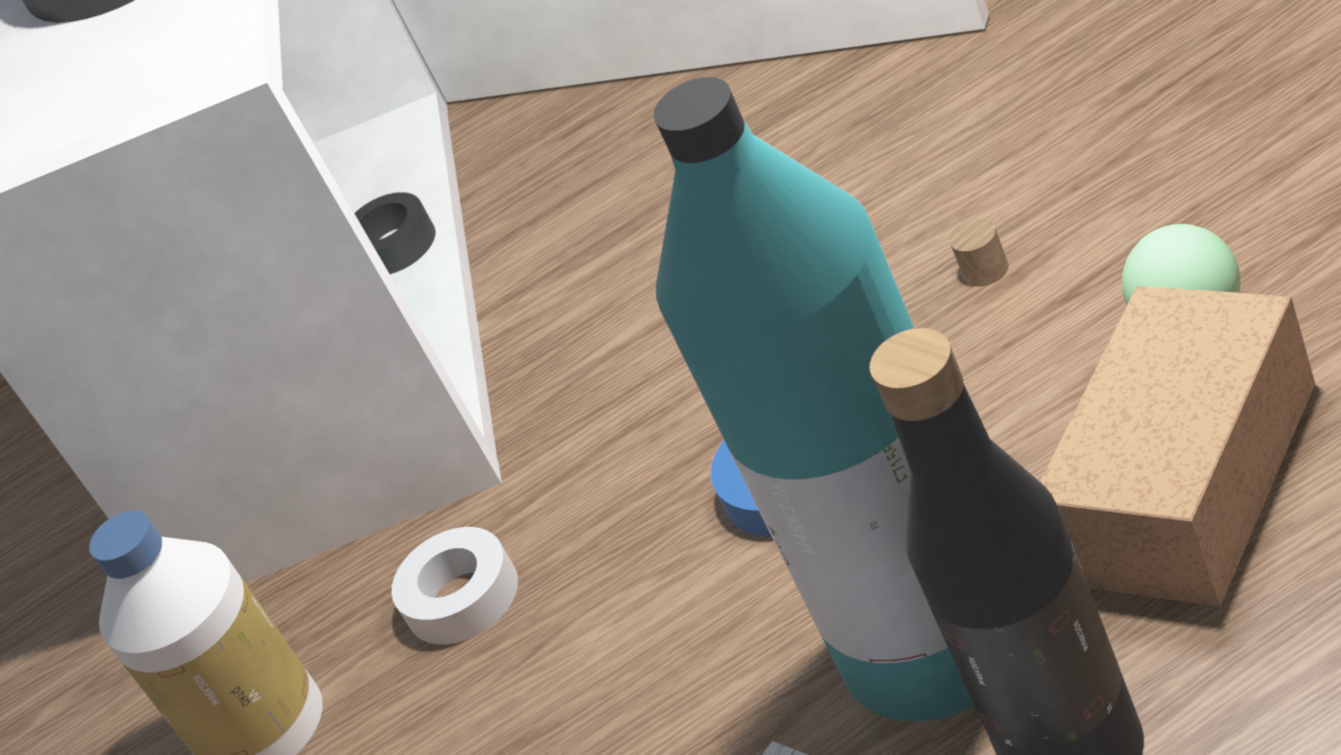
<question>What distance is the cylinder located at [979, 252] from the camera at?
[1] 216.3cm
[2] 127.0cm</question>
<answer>[2] 127.0cm</answer>
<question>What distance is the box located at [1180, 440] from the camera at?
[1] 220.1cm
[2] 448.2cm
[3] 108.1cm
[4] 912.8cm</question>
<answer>[3] 108.1cm</answer>
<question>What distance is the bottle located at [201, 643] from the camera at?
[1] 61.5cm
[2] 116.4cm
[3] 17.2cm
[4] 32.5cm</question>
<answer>[2] 116.4cm</answer>
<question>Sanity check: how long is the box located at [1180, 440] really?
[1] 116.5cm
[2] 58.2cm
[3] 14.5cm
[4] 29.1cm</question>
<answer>[3] 14.5cm</answer>
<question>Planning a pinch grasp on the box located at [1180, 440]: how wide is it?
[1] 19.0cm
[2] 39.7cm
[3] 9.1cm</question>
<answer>[3] 9.1cm</answer>
